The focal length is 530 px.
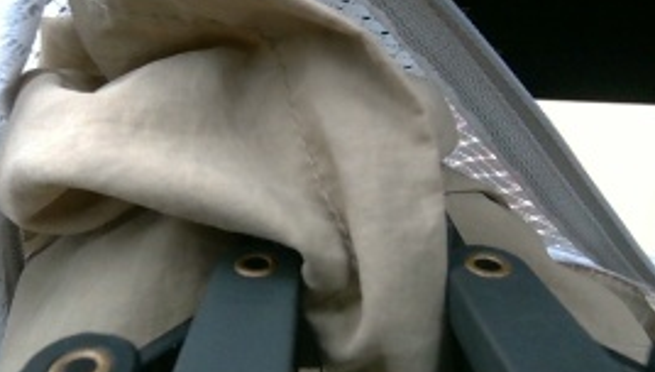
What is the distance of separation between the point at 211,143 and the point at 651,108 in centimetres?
46.3

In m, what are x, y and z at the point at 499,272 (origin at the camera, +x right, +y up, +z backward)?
(0.024, -0.012, -0.076)

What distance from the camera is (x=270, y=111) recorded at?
82mm

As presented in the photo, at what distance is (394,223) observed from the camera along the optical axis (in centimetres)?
7.4

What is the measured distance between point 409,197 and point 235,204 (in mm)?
24

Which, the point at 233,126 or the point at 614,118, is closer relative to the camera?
the point at 233,126

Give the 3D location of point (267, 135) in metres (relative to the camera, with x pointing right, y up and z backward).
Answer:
(-0.009, 0.008, -0.081)

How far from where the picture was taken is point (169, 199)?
0.074 m

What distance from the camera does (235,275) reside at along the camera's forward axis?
0.073 metres

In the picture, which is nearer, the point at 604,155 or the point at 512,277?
the point at 512,277

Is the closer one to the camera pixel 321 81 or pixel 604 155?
pixel 321 81

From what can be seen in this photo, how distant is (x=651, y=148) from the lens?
0.406 m

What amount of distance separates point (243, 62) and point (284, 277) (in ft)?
0.116

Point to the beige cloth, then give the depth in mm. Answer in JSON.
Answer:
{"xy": [206, 118], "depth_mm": 80}

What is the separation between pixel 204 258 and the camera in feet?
0.273

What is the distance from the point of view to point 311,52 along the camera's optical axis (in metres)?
0.082

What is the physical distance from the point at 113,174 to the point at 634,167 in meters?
0.406

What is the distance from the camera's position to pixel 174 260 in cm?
8.2
